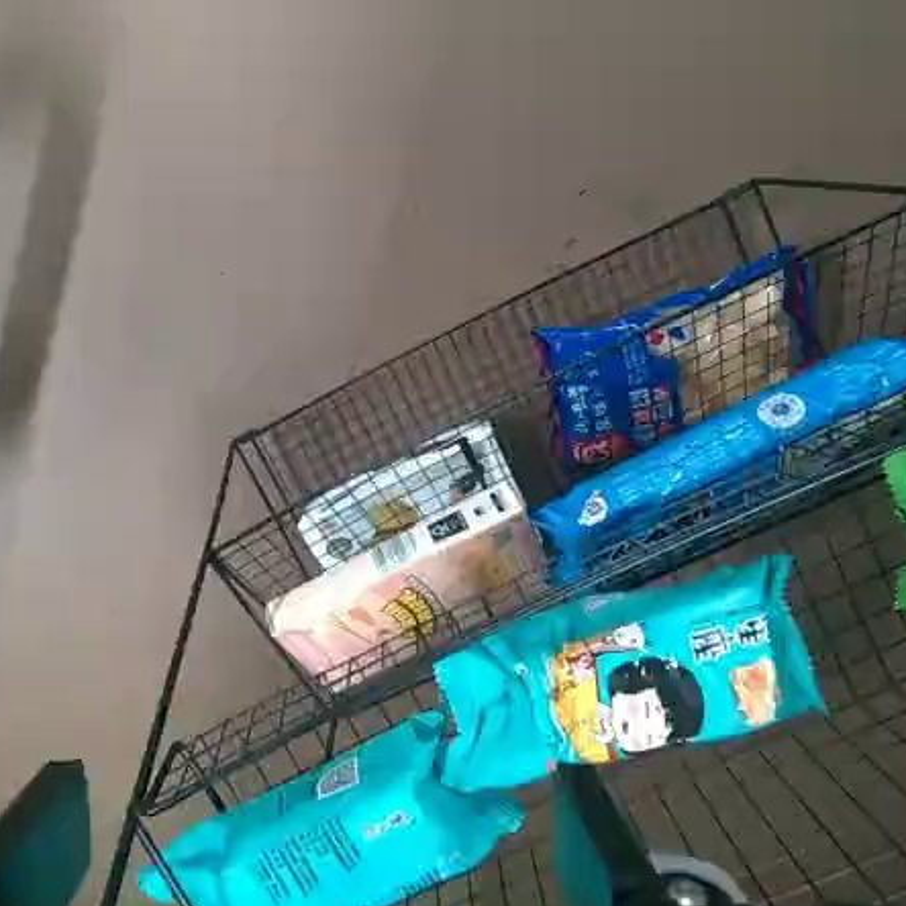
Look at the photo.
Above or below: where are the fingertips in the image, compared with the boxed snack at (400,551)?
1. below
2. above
1

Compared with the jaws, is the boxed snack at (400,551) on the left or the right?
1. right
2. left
1

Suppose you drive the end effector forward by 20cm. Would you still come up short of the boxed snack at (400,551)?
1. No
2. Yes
2

